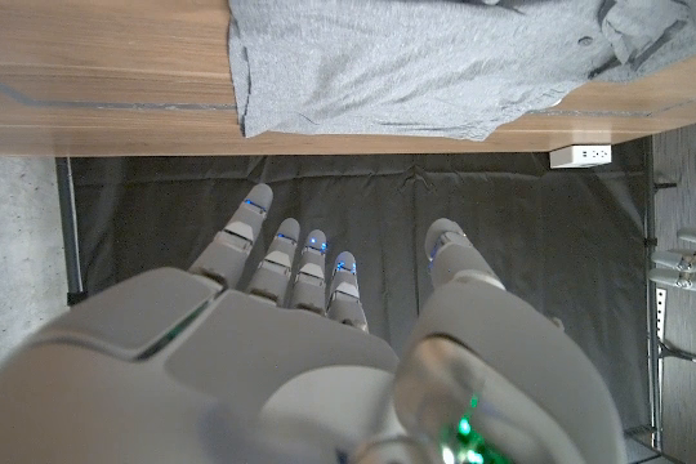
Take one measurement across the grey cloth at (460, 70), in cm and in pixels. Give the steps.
Physical size ~ 47.2 cm
Endpoints: (232, 70), (654, 70)
Size in pixels = 654 - 232 = 422 px
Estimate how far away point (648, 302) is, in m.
0.906
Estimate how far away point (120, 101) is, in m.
0.366
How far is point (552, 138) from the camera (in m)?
0.695
